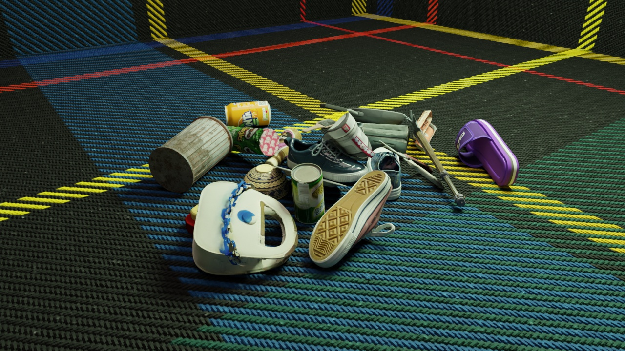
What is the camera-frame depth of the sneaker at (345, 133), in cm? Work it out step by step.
Opposite edges: (339, 118), (371, 156)
Physical size parallel to the image plane ≈ 13.6 cm
Size in the image = √((371 − 339)² + (156 − 118)²) = 50 px
Focal length ≈ 450 px
Distance from the camera = focal length × physical size / size in the image = 450 × 13.6 / 50 = 122.4 cm
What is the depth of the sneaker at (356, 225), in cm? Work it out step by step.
Opposite edges: (385, 172), (314, 263)
Physical size parallel to the image plane ≈ 22.9 cm
Size in the image = √((385 − 314)² + (263 − 172)²) = 115 px
Distance from the camera = focal length × physical size / size in the image = 450 × 22.9 / 115 = 89.6 cm
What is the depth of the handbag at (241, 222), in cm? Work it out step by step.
Opposite edges: (192, 232), (297, 232)
Physical size parallel to the image plane ≈ 20.1 cm
Size in the image = 297 − 192 = 105 px
Distance from the camera = focal length × physical size / size in the image = 450 × 20.1 / 105 = 86.1 cm
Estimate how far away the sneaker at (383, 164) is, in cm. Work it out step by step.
Opposite edges: (373, 150), (400, 192)
Physical size parallel to the image plane ≈ 12.8 cm
Size in the image = √((400 − 373)² + (192 − 150)²) = 50 px
Distance from the camera = focal length × physical size / size in the image = 450 × 12.8 / 50 = 115.2 cm
